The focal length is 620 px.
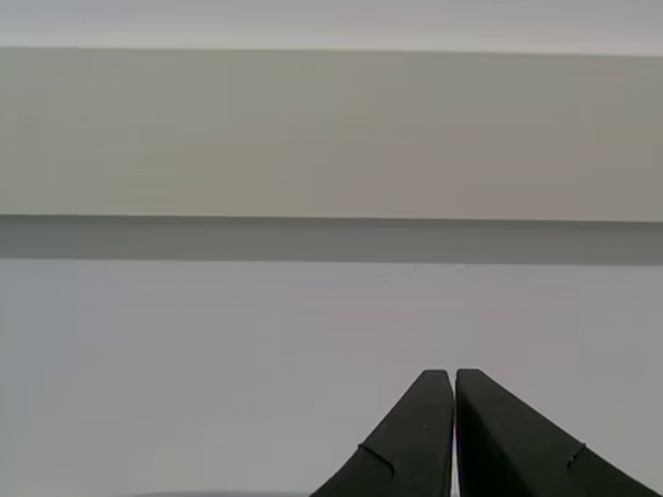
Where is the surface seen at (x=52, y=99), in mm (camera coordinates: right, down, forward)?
(-190, -102, 449)

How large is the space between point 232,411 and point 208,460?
0.058 m

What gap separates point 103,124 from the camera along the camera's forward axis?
1.475 ft

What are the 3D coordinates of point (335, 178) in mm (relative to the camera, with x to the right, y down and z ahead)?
(4, -49, 443)

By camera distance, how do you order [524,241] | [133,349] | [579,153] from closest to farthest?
[579,153] → [524,241] → [133,349]

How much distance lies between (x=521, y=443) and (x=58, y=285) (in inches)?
20.71

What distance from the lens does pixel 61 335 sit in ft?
1.796

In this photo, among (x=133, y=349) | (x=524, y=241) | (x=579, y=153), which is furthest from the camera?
(x=133, y=349)

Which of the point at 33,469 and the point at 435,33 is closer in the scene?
the point at 435,33

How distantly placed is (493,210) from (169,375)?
0.314 m

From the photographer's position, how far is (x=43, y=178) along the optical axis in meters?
0.466

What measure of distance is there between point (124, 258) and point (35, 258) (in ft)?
0.244

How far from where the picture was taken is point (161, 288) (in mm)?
526

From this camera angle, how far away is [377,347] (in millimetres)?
525

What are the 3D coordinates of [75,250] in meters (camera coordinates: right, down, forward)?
(-0.208, 0.003, 0.524)

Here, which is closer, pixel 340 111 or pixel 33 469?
pixel 340 111

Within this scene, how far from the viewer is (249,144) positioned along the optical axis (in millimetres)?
443

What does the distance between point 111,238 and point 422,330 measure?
0.874ft

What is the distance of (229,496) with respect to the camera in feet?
1.899

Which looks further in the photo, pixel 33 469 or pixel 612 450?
pixel 33 469

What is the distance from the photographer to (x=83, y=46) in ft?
1.506

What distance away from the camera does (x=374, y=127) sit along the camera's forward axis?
0.430 m

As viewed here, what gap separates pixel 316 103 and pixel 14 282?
0.304m
